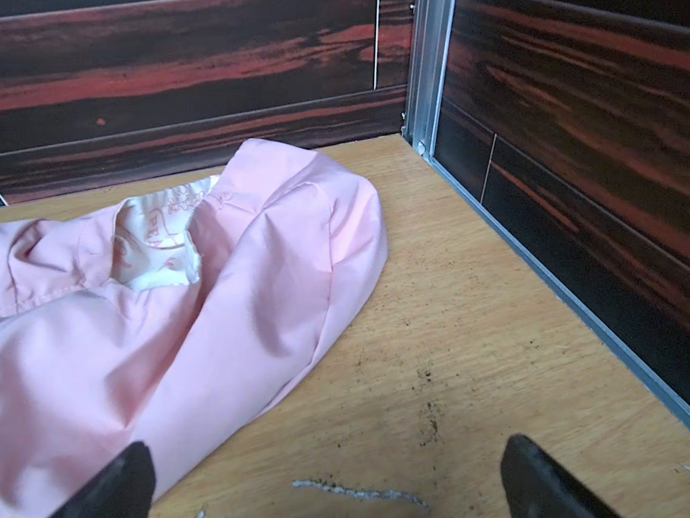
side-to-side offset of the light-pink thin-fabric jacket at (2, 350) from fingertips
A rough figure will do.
left 16 centimetres
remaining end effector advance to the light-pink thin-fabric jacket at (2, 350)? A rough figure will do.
approximately 8 centimetres
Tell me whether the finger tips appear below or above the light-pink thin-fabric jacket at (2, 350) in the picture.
below
